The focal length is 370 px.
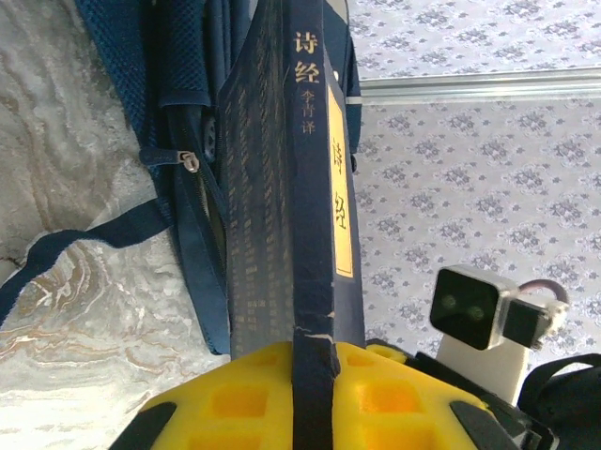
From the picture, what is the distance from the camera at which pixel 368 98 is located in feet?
2.723

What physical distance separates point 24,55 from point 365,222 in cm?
68.8

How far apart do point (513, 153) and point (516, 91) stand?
0.405 feet

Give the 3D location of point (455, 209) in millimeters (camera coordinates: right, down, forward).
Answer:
(324, -32, 753)

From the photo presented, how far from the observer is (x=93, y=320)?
24.4cm

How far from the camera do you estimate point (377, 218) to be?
2.629 ft

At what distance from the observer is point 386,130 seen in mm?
824

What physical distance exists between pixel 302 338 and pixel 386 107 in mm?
837

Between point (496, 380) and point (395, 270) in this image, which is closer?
point (496, 380)

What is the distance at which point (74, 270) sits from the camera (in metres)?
0.228

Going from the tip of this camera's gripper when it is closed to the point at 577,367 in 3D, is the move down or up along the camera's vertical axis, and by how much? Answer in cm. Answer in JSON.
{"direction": "down", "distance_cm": 5.4}

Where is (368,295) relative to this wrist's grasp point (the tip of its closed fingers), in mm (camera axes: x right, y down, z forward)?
(148, 116, 692)

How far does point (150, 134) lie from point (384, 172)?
63.3 centimetres

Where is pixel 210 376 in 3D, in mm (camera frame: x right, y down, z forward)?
(-17, 30, 73)

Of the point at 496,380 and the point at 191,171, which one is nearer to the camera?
the point at 496,380

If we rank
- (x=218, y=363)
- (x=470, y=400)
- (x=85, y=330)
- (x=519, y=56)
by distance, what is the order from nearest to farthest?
(x=470, y=400) < (x=85, y=330) < (x=218, y=363) < (x=519, y=56)

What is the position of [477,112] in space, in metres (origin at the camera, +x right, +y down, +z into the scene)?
(0.375, -0.234, 0.763)

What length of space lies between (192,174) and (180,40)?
0.086 m

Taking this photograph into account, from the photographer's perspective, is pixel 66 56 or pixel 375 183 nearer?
pixel 66 56

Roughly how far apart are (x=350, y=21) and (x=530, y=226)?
509 mm

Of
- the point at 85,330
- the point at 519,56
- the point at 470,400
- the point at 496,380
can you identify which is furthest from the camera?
the point at 519,56

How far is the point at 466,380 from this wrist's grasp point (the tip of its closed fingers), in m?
0.130

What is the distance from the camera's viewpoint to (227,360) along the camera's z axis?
1.353 ft

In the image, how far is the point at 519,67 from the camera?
691 mm

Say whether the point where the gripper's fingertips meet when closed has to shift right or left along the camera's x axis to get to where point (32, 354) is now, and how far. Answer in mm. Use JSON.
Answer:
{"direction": "left", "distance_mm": 154}

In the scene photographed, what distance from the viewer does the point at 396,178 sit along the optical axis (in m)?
0.801

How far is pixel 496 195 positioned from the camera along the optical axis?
73.1 centimetres
